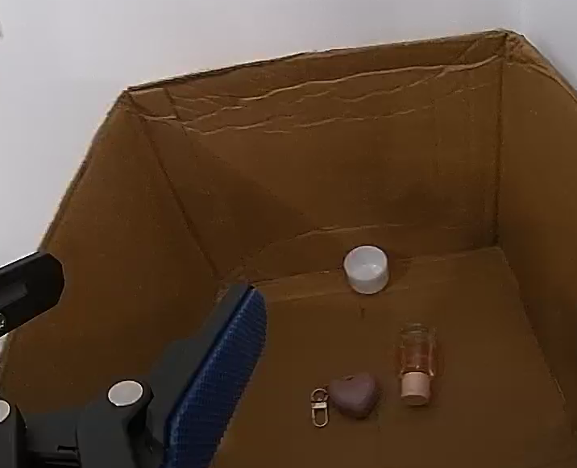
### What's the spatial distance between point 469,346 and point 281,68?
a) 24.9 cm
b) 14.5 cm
a

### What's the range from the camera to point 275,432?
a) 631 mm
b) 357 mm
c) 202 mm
b

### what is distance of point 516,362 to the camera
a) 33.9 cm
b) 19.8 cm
a

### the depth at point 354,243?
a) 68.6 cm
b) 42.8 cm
b

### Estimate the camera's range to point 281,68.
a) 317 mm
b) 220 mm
a

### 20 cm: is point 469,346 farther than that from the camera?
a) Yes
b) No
a

